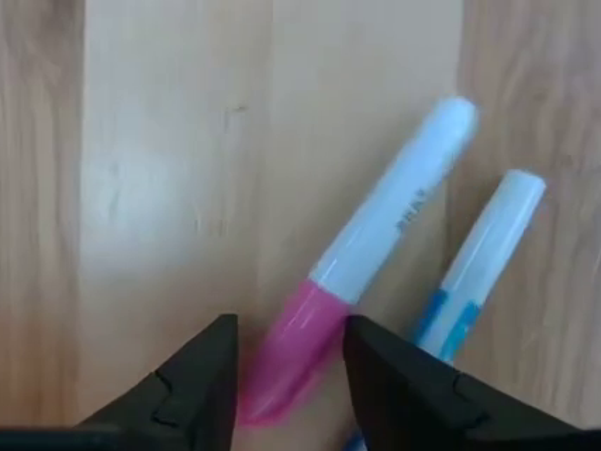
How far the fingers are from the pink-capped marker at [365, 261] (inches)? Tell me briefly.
The separation between the fingertips and the pink-capped marker at [365, 261] measures 1.0 in.

